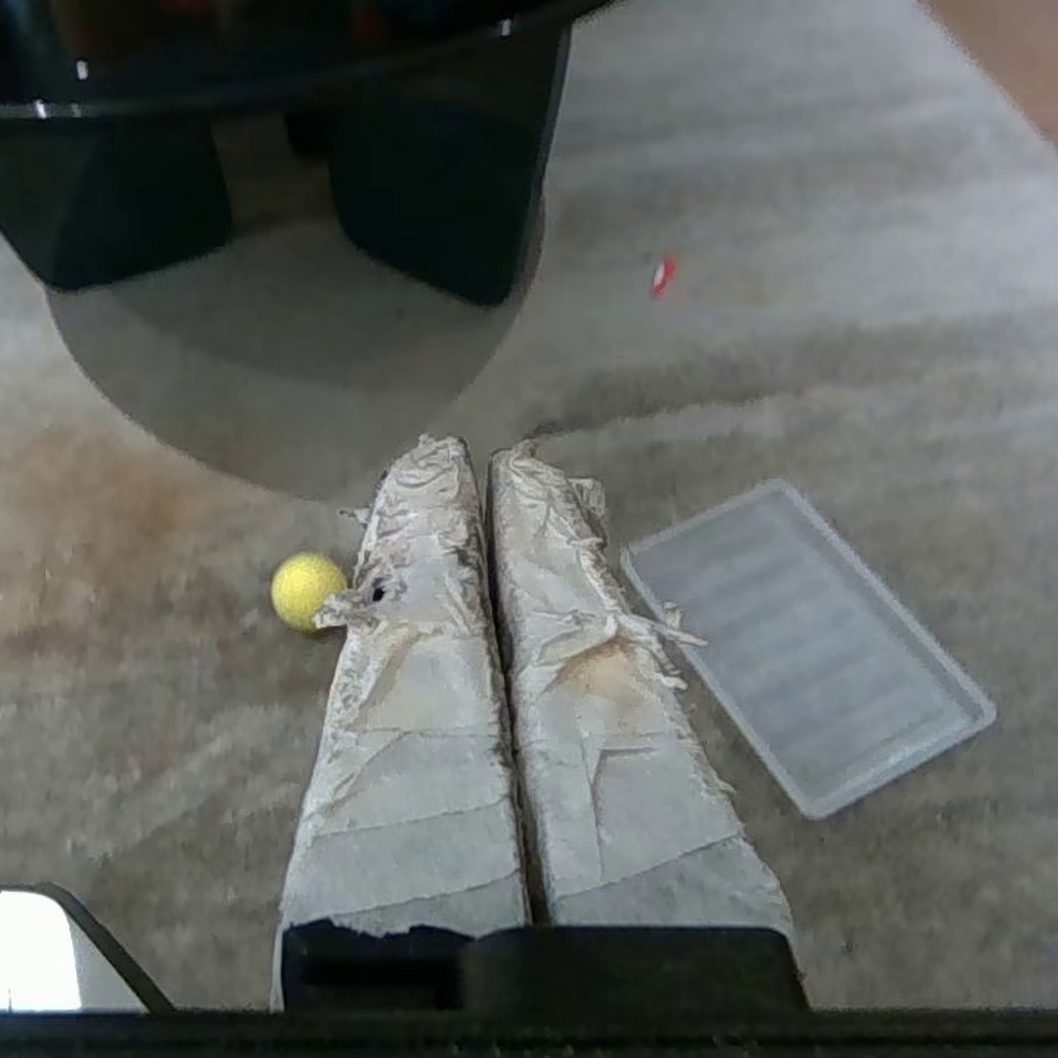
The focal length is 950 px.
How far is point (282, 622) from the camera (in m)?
0.864
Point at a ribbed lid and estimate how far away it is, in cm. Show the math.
Position in the image: (807, 645)
Opposite edges: (711, 510), (906, 772)
Apparent span = sqrt((906 - 711)^2 + (772 - 510)^2) = 327 px
True span: about 27.3 cm
Distance from the camera = focal length * true span / apparent span = 950 * 27.3 / 327 = 79.3 cm
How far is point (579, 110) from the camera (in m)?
1.267
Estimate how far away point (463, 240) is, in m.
1.002
